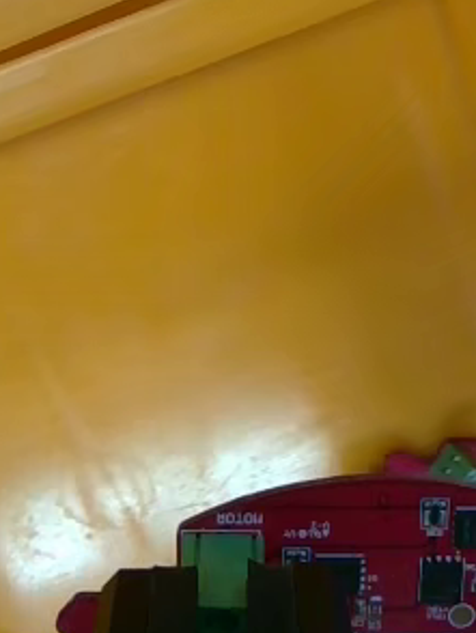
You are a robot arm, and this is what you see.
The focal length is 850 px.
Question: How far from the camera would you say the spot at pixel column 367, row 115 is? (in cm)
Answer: 24.0 centimetres.

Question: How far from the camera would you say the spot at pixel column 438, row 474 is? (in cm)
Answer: 29.4 centimetres.

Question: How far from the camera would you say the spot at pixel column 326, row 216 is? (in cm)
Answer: 25.4 centimetres.

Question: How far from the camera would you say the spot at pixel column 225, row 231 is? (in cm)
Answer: 25.4 centimetres.

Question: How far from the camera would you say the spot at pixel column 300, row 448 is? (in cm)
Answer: 29.4 centimetres.

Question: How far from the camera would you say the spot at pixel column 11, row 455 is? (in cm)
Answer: 28.7 centimetres.

